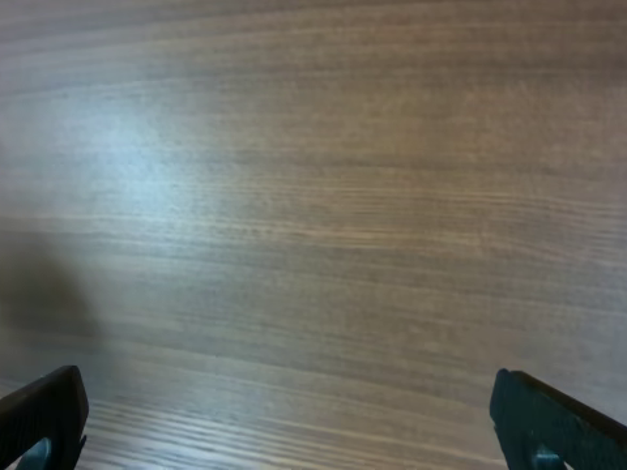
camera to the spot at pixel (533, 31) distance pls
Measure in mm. 246 mm.
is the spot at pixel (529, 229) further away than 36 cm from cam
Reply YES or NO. NO.
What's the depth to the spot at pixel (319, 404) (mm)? 275 mm.
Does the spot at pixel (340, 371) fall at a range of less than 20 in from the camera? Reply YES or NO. YES.
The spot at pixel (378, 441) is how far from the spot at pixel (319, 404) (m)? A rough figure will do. 0.04 m.
